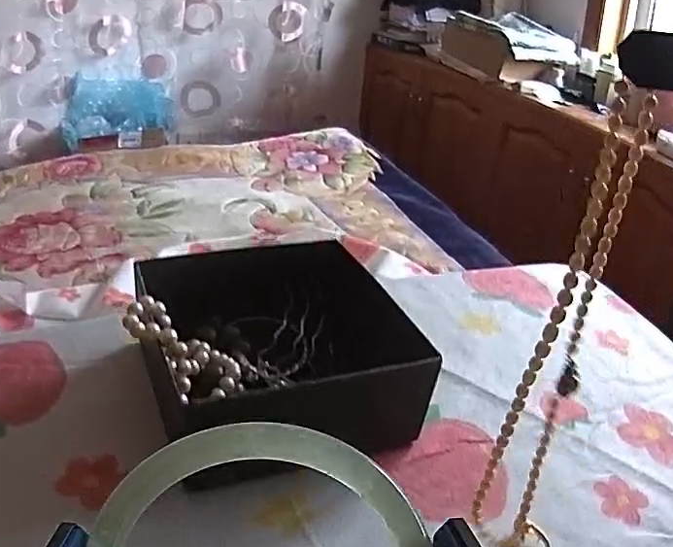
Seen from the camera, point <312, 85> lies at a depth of 2.3 m.
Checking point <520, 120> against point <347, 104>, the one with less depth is point <520, 120>.
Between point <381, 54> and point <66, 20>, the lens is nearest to point <66, 20>.
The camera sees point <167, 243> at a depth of 1.1 m.
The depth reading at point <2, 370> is 0.3 m.
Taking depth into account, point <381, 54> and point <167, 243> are 1.5 m apart.
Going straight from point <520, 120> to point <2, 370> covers 1.7 m.
